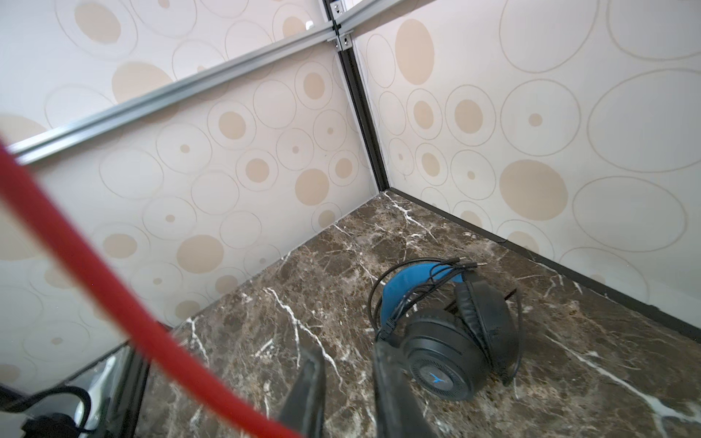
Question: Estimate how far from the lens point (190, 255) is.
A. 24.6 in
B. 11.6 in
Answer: A. 24.6 in

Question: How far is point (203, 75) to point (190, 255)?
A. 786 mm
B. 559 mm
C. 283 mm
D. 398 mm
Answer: D. 398 mm

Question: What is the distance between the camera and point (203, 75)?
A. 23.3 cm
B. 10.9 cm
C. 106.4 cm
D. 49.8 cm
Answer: D. 49.8 cm

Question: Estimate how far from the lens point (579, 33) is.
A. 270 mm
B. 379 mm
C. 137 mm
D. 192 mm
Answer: A. 270 mm

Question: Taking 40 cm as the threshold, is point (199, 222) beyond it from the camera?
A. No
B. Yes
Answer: B. Yes

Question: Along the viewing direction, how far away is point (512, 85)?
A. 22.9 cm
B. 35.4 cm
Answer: B. 35.4 cm

